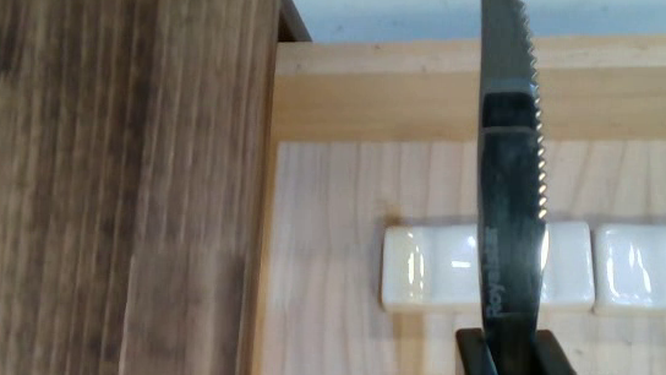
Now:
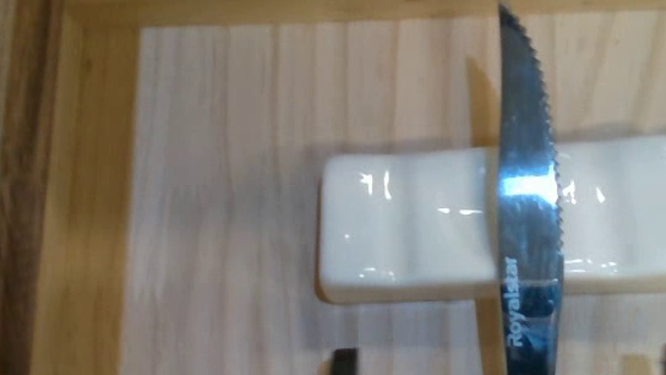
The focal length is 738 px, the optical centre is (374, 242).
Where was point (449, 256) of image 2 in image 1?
[456, 288]
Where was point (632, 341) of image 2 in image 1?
[562, 340]
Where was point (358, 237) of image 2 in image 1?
[404, 275]
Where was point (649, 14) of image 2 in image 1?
[583, 143]
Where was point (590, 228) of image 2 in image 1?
hidden
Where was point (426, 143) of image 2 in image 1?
[446, 218]
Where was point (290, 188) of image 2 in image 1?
[364, 242]
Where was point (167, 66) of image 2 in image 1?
[292, 167]
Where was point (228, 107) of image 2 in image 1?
[328, 192]
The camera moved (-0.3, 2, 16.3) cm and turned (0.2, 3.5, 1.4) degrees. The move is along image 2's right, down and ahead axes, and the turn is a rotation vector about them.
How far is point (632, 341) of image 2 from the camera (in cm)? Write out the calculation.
Match in image 1: (562, 340)
Lens distortion: small
Without the rotation = (562, 340) rotated by (-0.2, -3.5, -1.4) degrees = (517, 337)
Parallax in x = 517 − 632 = -115 px
Pixels from centre = 517 − 374 = 143 px
Depth = (focal length × move right − pixels from centre × move ahead) / parallax = (738 × (-0.3) − 143 × 16.3) / (-115) = (-221.4 − 2330.9) / (-115) = -2552.3 / (-115) = 22.2 cm
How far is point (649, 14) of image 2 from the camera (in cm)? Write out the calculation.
Match in image 1: (583, 143)
Lens distortion: small
Without the rotation = (583, 143) rotated by (-0.2, -3.5, -1.4) degrees = (533, 143)
Parallax in y = 143 − 14 = 129 px
Pixels from centre = 143 − 242 = -99 px
Depth = (focal length × move down − pixels from centre × move ahead) / parallax = (738 × 2 − (-99) × 16.3) / 129 = (1476 − (-1613.7)) / 129 = 3089.7 / 129 = 24.0 cm
